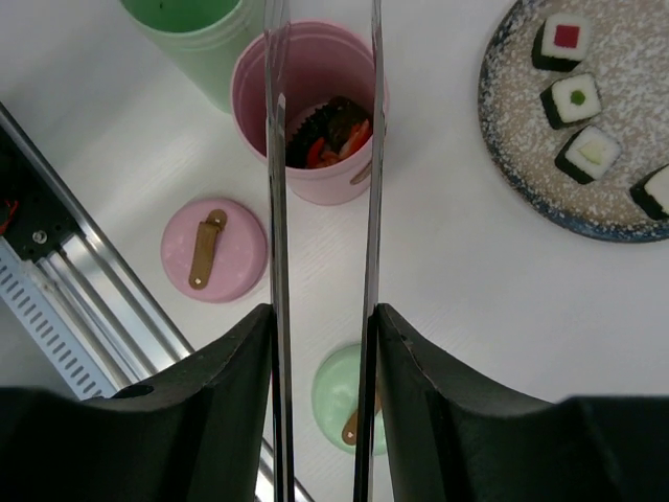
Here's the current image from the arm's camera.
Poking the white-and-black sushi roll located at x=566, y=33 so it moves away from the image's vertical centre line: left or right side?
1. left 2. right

1

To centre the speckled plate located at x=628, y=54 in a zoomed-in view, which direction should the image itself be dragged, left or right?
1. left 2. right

1

